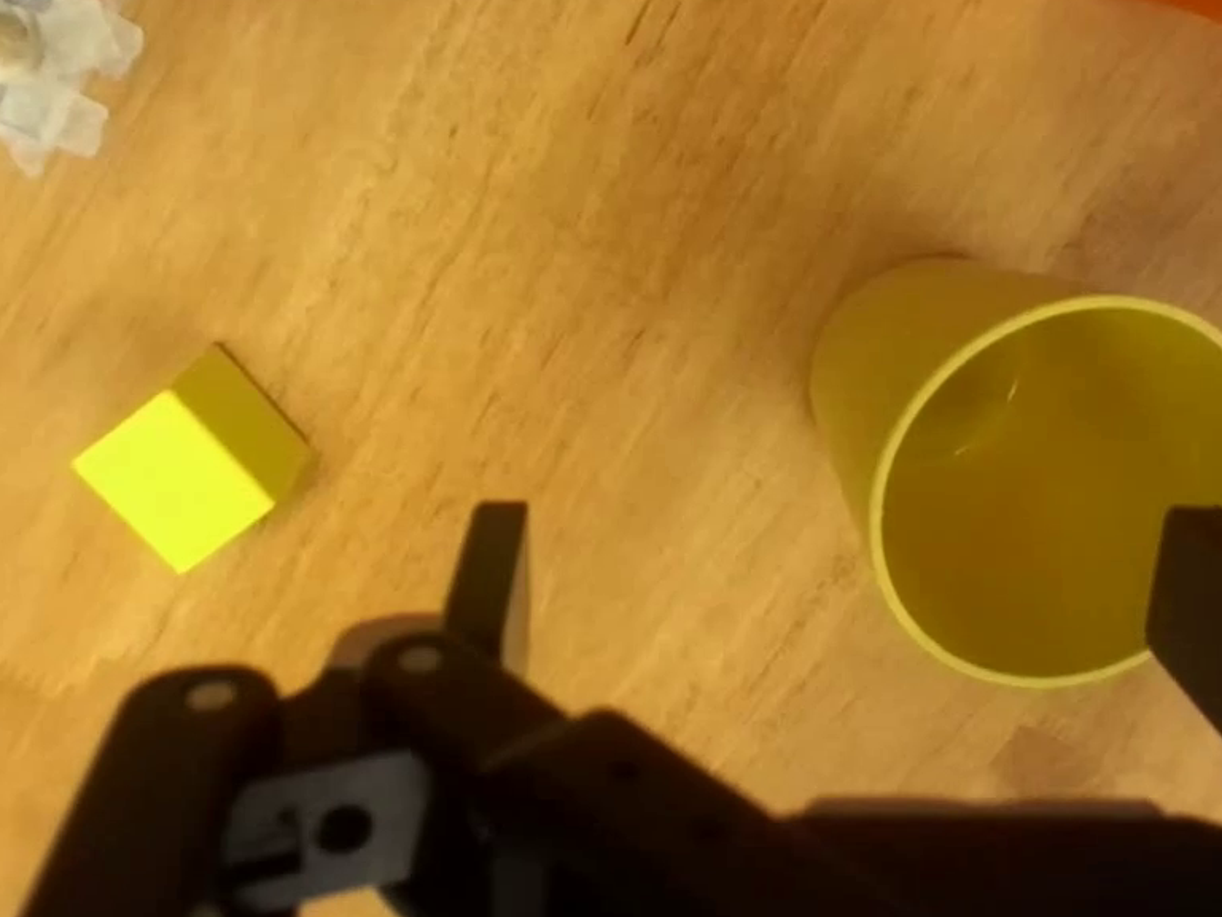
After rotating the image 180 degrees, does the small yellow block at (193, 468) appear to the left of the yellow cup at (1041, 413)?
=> no
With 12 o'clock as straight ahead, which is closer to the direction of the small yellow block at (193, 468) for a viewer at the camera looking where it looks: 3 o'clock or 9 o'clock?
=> 9 o'clock
